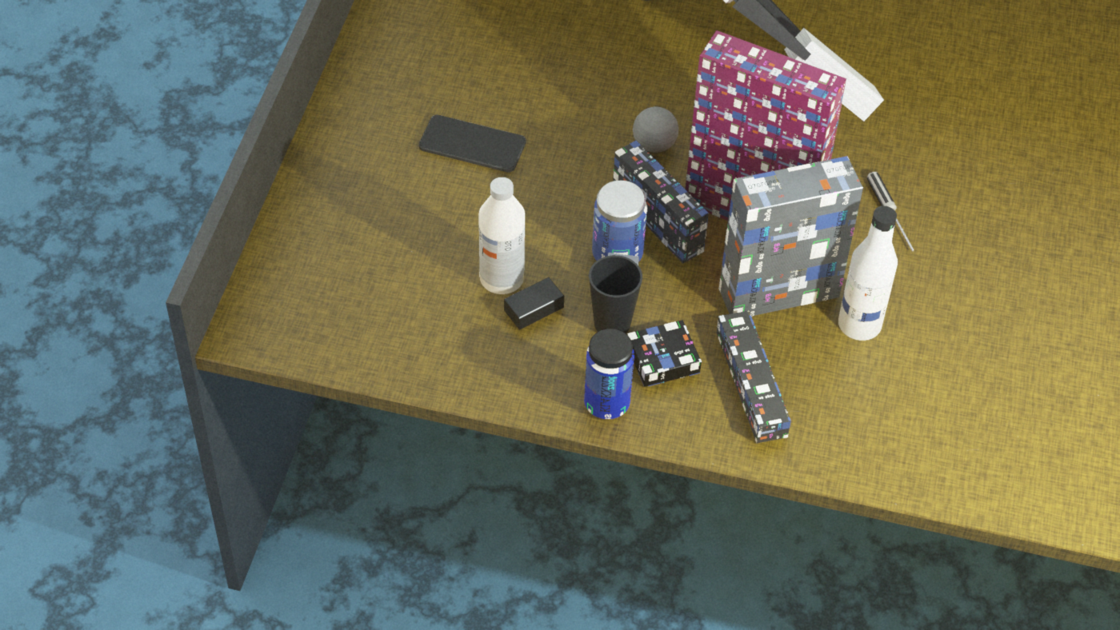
what is distance of the bottle @ (502, 239) to the camera
Reply in plain English. Answer: The bottle @ (502, 239) is at a depth of 2.70 m.
Let me know whether the box @ (664, 202) is farther from the camera than 1.2 m. Yes or no? Answer: Yes.
Find the depth of the jar @ (609, 373). Reply in plain English. Answer: The range from the camera to the jar @ (609, 373) is 2.58 m.
What depth would a depth sensor at the camera report for the spot at (193, 312)? Reply in plain English. Answer: In camera coordinates, the spot at (193, 312) has a depth of 2.67 m.
Let me know the depth of the spot at (414, 375). Reply in plain English. Answer: The camera's distance to the spot at (414, 375) comes out to 2.70 m.
Tell me the distance between the camera and the spot at (579, 460). Reply in plain English. Answer: The estimated depth of the spot at (579, 460) from the camera is 3.36 m.
Can you estimate how far the box @ (664, 202) is from the bottle @ (502, 239)? Reply in plain English. Answer: In the real scene, the bottle @ (502, 239) and the box @ (664, 202) are separated by 0.25 m, point to point.
Depth to the spot at (442, 127), please. Reply in plain English. Answer: The estimated depth of the spot at (442, 127) from the camera is 2.97 m.
